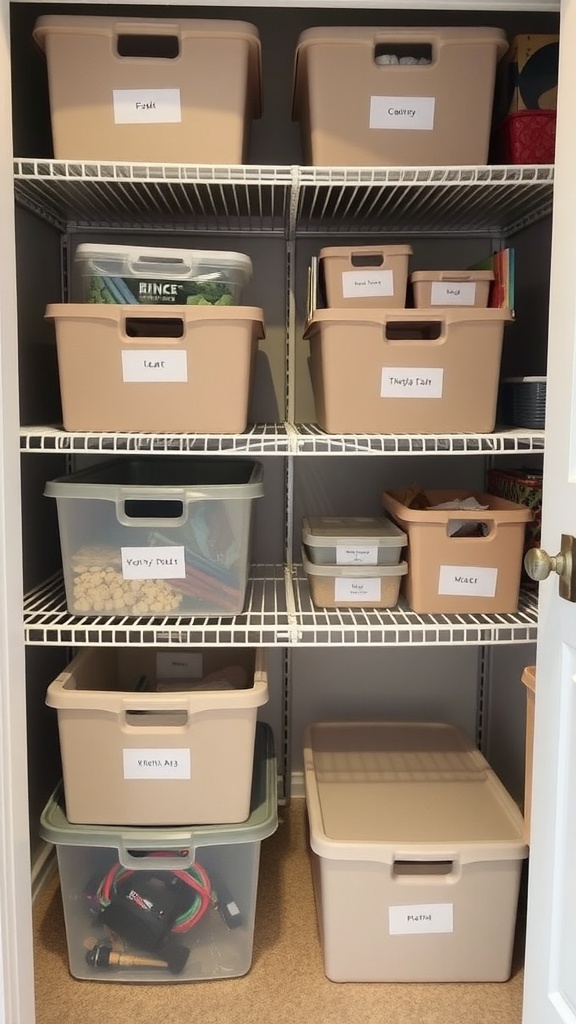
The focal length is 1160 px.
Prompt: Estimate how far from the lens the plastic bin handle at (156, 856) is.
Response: 205.8 cm

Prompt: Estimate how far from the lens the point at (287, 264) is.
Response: 247.1 cm

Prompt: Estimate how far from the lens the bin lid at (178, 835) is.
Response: 203.9 cm

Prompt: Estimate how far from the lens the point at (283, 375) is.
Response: 249.6 cm

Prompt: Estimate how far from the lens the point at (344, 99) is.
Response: 200.7 cm

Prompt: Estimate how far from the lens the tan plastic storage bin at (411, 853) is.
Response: 203.6 cm

